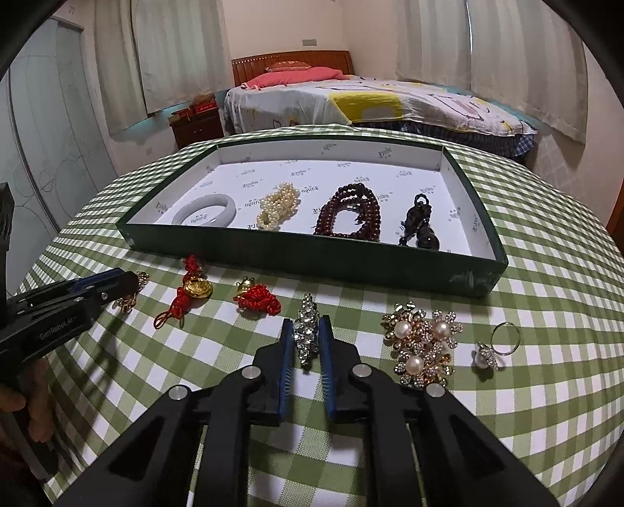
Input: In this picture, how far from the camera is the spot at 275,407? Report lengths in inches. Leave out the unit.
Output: 2.5
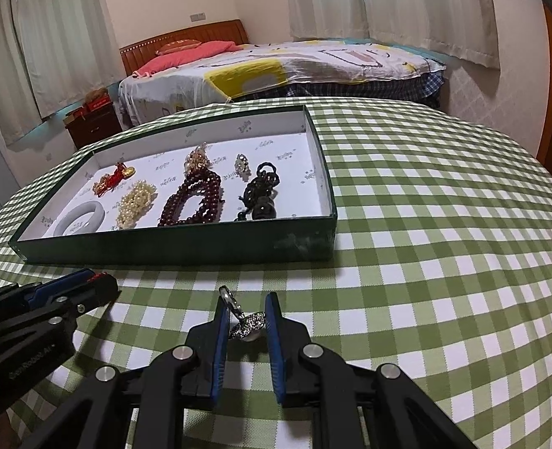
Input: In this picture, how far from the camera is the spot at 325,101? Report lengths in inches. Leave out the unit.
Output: 19.1
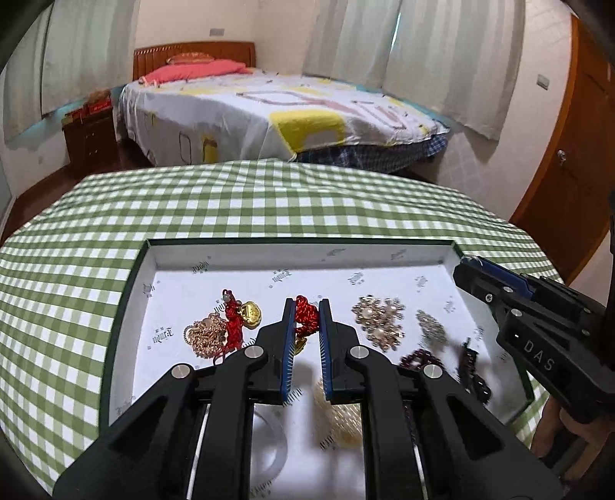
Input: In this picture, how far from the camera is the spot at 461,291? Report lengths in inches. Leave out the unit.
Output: 8.9
